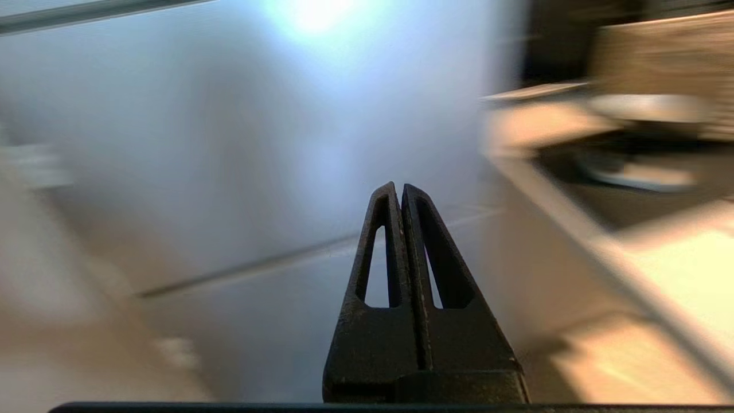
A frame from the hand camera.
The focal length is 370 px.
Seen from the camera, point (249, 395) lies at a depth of 79.0 cm.
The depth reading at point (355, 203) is 61.3 cm.
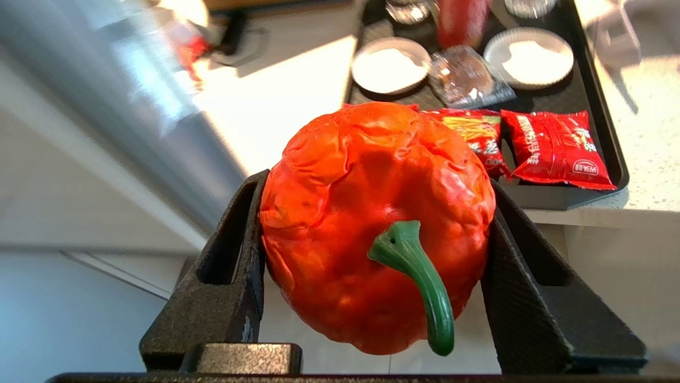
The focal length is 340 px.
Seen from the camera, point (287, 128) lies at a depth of 49.7 cm.
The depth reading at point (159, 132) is 29.4 cm.
